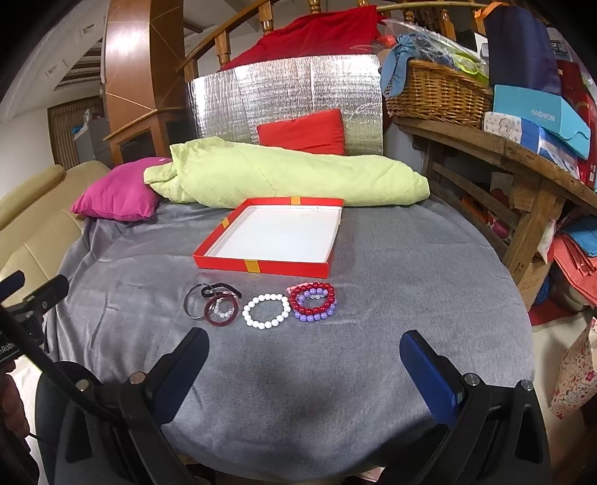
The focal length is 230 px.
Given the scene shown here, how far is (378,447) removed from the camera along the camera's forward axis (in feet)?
0.560

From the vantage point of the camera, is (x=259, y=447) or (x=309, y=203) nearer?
(x=259, y=447)

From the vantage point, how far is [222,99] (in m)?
0.916

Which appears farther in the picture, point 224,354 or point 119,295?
point 119,295

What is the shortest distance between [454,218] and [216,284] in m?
0.573

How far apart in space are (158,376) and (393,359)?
25.8cm

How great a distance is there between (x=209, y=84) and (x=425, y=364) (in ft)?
4.450

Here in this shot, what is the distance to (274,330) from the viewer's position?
29.8 centimetres

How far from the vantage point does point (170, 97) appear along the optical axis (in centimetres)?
82.6

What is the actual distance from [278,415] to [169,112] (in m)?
1.322

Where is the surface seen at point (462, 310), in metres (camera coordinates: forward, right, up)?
(0.286, 0.246, -0.074)

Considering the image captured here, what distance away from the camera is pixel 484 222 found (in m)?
0.728

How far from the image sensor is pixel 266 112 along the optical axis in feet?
3.165

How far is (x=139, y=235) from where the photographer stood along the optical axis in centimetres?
63.4

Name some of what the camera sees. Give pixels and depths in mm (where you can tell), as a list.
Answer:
- green blanket [283, 175]: 556 mm
- red bead bracelet [312, 297]
- pink pillow [115, 196]: 591 mm
- red cushion [302, 133]: 951 mm
- shallow red box [261, 266]: 382 mm
- white bead bracelet [266, 311]

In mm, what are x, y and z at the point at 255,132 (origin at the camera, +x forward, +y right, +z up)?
(1030, -247, 675)

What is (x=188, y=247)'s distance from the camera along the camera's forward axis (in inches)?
19.89
